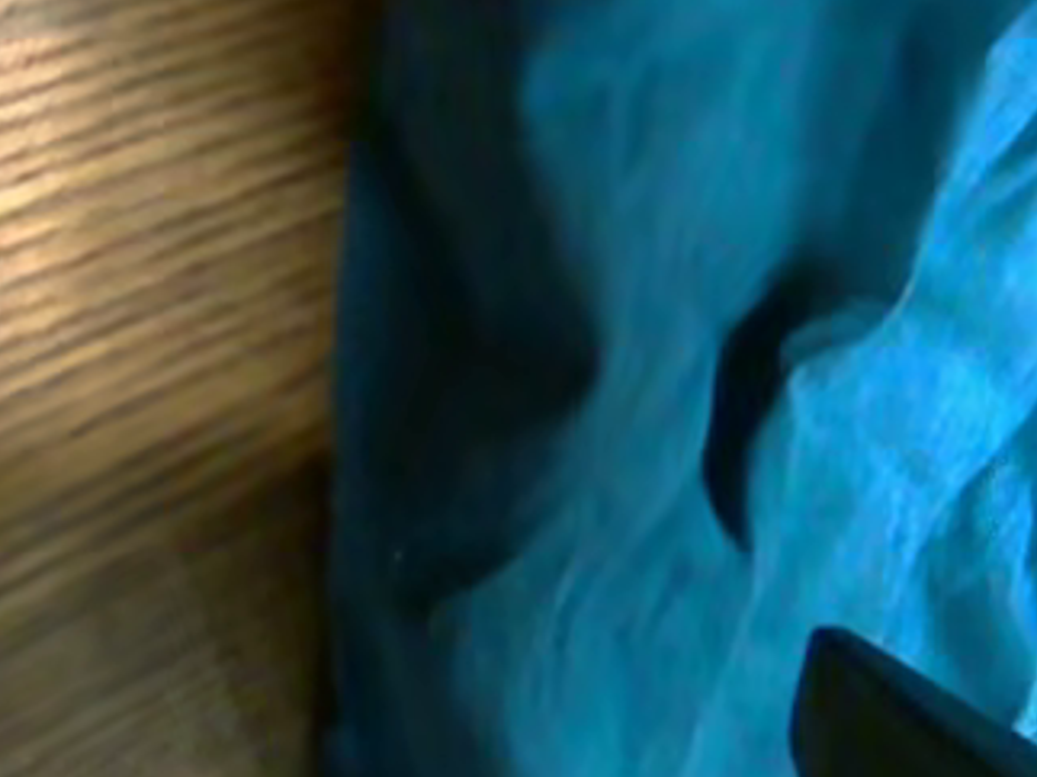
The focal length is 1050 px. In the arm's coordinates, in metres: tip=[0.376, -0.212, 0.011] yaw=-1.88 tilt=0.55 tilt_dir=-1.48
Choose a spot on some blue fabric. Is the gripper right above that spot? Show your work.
Blue fabric: at (871, 152)
Where the gripper would land: (254, 564)
Offset right in the picture ≈ 0.087 m
Offset up in the picture ≈ 0.044 m
Picture right, in the arm's axes = (cos(yaw), sin(yaw)) = (cos(-1.88), sin(-1.88)) = (-0.304, -0.953)
Picture up, in the arm's axes = (-sin(yaw), cos(yaw)) = (0.953, -0.304)
Move = offset right · picture right + offset up · picture up = 0.087 · (-0.304, -0.953) + 0.044 · (0.953, -0.304) = (0.015, -0.096) m
New position = tip + move = (0.376, -0.212) + (0.015, -0.096) = (0.391, -0.308) m
Length of the move = √(0.015² + (-0.096)²) = 0.097 m
Lined up (within 0.02 m)? 0.097 ≥ 0.02, so no
